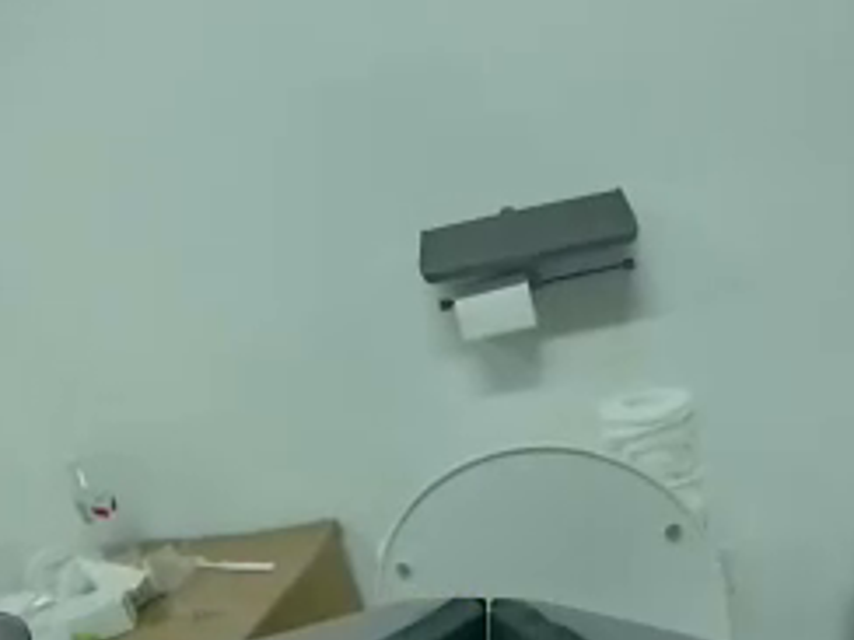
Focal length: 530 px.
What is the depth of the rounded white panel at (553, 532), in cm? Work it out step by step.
Real span ~ 31.1 cm
Edges: (406, 512), (714, 554)
Span in pixels = sqrt((714 - 406)**2 + (554 - 512)**2) = 311 px
Depth = focal length * real span / span in pixels = 530 * 31.1 / 311 = 53.0 cm
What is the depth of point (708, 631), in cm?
47.3
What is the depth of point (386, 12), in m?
0.71
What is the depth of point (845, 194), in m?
0.68
